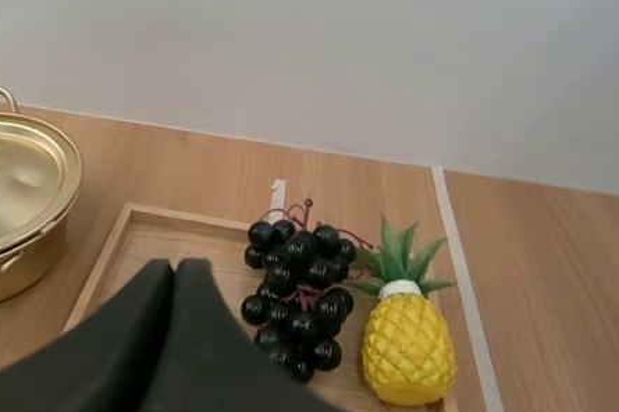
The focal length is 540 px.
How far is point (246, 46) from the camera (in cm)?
52.7
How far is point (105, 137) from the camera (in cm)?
57.6
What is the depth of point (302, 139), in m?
0.584
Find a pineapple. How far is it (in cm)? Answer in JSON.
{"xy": [409, 368], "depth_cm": 32.1}
